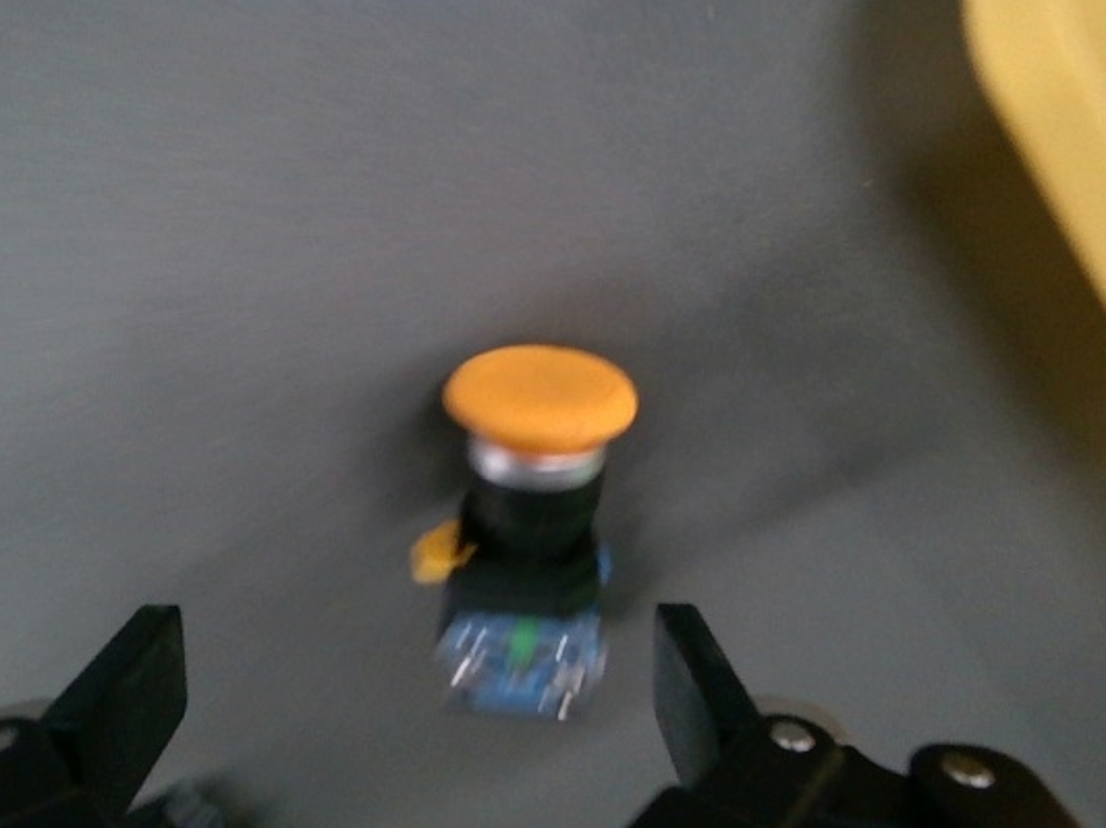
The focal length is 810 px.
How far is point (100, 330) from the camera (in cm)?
19.0
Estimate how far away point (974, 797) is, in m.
0.09
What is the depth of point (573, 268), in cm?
18.3
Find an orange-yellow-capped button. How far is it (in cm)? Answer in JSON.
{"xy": [536, 399], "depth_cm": 16.7}
